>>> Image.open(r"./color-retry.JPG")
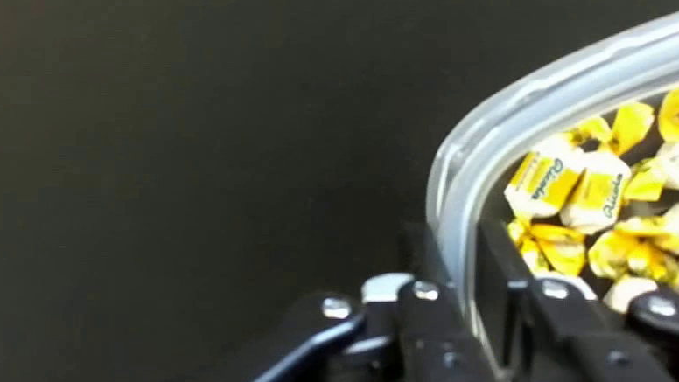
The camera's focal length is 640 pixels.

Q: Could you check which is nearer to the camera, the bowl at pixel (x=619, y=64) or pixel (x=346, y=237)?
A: The bowl at pixel (x=619, y=64)
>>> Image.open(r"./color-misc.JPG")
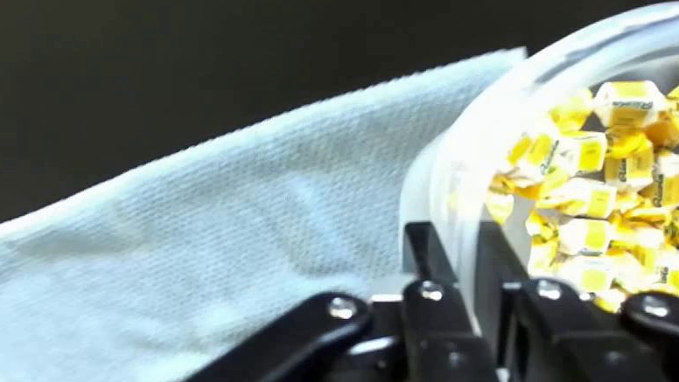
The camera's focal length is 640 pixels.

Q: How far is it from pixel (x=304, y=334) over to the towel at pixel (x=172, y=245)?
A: 292 mm
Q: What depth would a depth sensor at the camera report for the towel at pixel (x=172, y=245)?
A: 387 mm
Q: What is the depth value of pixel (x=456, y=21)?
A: 308 mm
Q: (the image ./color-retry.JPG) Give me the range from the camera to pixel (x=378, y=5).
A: 204 mm
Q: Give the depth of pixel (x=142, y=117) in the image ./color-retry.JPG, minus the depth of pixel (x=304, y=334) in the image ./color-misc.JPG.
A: 99 mm
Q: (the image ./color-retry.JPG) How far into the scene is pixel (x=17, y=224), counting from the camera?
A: 217 mm
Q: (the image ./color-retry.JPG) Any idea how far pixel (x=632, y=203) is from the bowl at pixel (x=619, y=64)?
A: 43 mm
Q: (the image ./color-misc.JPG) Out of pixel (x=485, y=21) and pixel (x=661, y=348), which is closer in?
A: Pixel (x=661, y=348)
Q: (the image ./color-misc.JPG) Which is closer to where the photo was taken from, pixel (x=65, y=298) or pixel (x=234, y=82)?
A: Pixel (x=234, y=82)
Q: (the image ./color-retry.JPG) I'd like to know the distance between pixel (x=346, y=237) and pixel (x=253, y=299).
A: 39 mm
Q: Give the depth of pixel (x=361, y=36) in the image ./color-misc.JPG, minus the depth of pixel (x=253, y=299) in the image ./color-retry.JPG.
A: 99 mm
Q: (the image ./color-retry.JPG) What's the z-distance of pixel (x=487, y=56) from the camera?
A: 206 mm
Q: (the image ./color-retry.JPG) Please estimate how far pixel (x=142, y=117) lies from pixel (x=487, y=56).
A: 113 mm
